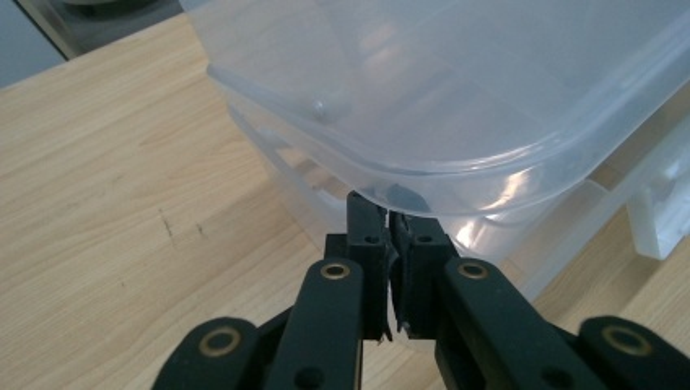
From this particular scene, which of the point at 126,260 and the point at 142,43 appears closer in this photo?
the point at 126,260

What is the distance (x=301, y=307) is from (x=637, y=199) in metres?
0.18

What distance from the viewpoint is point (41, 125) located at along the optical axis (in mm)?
344

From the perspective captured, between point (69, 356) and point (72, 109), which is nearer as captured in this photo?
point (69, 356)

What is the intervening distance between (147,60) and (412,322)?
42.6cm

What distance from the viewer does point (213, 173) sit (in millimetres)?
298

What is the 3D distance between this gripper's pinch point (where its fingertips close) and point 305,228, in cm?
15.6

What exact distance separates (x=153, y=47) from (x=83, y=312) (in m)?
0.30

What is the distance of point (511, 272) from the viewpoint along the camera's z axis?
232 millimetres

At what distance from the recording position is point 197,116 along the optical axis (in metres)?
0.34

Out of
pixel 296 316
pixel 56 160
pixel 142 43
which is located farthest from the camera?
pixel 142 43

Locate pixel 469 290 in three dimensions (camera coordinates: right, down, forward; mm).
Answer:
(24, 18, 67)

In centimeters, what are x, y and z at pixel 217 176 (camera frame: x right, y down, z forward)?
(-10.8, -1.5, 29.6)

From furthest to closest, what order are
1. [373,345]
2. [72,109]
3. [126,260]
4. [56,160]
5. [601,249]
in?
[72,109], [56,160], [126,260], [601,249], [373,345]

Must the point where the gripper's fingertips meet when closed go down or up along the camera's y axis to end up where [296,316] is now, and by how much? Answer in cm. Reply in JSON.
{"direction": "down", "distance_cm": 1.9}

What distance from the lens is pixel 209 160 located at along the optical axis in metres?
0.31

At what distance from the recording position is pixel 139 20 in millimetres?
1517

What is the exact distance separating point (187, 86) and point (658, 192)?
0.38 metres

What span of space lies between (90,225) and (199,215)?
8.9 cm

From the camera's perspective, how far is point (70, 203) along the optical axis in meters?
0.29

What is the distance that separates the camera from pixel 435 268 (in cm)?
8.1

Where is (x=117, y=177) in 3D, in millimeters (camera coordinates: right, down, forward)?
(-196, -14, 303)

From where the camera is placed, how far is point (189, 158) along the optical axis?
30.8 cm

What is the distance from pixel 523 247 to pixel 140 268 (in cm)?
27.1

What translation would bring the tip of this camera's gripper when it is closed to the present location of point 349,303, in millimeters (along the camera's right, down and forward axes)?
(-9, 18, -47)

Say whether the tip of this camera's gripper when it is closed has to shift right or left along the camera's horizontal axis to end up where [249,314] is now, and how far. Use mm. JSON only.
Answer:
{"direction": "left", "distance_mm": 73}

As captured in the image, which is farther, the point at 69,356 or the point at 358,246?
the point at 69,356
